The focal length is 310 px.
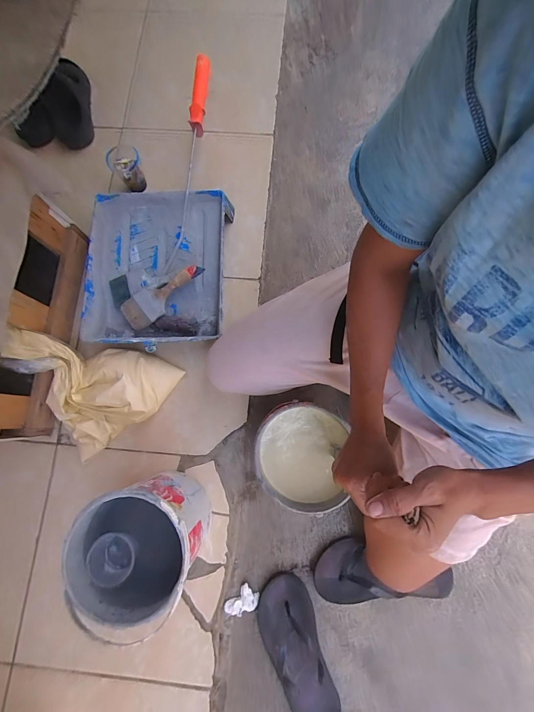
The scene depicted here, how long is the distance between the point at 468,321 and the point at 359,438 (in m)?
0.18

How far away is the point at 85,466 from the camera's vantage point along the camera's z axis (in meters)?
0.63

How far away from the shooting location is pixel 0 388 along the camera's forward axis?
597mm

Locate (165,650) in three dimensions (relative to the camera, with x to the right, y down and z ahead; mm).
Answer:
(-178, 519, 547)

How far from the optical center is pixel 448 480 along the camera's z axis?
281 millimetres

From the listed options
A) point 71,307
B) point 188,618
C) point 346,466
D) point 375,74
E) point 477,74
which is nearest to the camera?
point 477,74

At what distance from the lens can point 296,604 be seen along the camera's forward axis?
1.986 feet

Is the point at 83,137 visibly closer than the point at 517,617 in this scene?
No

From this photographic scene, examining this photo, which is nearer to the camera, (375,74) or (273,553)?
(273,553)

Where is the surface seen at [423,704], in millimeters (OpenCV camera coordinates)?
(293, 654, 583)

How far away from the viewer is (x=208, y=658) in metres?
0.56

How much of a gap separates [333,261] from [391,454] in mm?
536

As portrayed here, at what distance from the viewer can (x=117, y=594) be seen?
47.3 cm

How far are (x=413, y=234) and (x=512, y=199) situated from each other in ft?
0.31

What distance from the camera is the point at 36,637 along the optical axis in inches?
22.62

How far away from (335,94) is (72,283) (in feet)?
2.88

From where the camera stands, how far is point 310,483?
1.833ft

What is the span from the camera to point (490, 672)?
589 millimetres

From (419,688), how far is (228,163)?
116.2 centimetres

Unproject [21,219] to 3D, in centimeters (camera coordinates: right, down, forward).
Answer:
(-42.2, -23.4, 53.4)

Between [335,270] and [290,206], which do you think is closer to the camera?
[335,270]

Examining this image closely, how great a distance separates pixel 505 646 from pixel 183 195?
3.605 ft

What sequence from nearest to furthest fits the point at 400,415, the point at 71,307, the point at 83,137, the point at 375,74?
the point at 400,415
the point at 71,307
the point at 83,137
the point at 375,74
